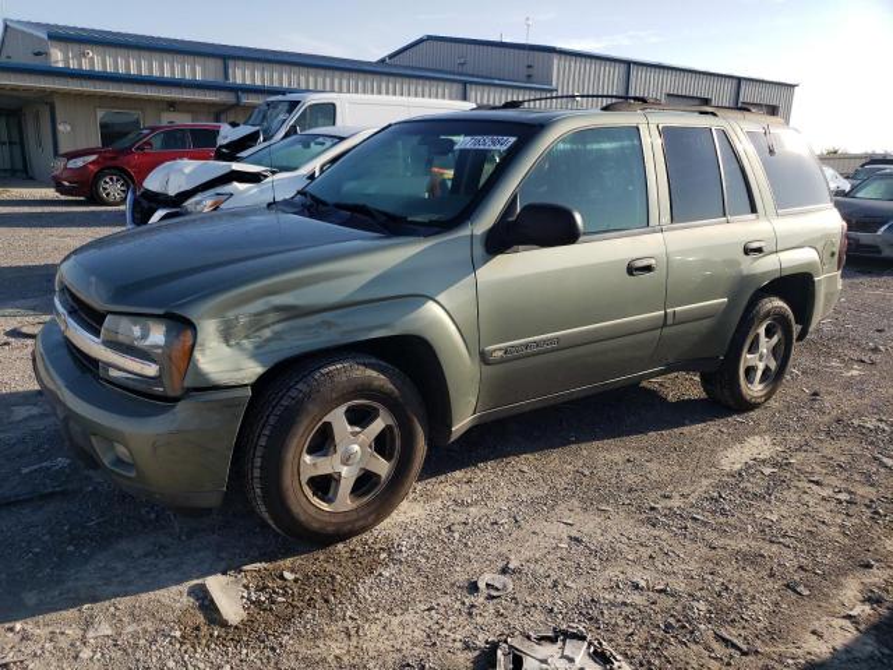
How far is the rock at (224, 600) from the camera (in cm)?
281.2
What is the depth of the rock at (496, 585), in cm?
297.1
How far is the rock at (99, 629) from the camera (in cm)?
262.5
